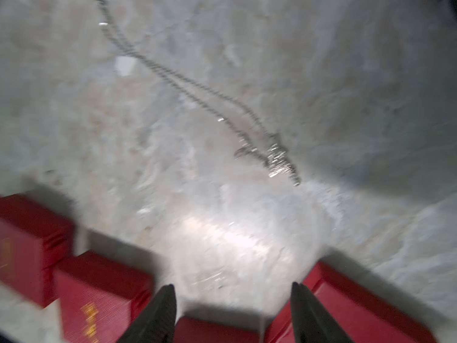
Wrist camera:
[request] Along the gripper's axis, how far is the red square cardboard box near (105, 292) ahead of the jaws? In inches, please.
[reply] 2.0 in
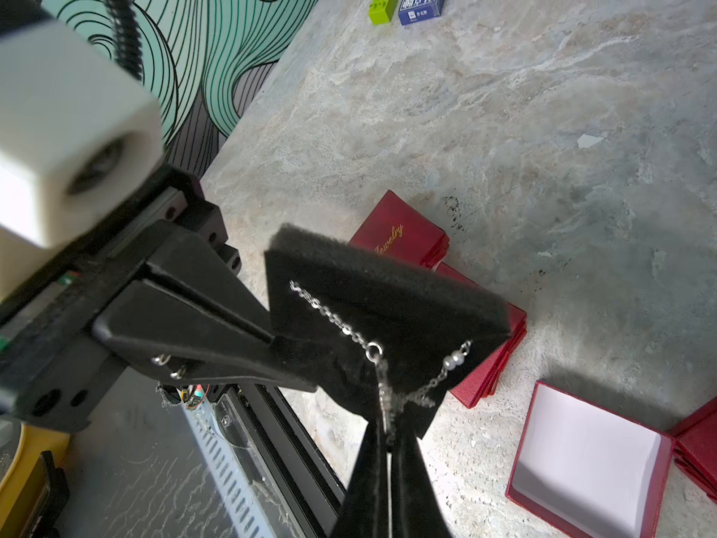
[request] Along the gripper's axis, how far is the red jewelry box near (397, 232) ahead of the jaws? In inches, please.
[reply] 8.9 in
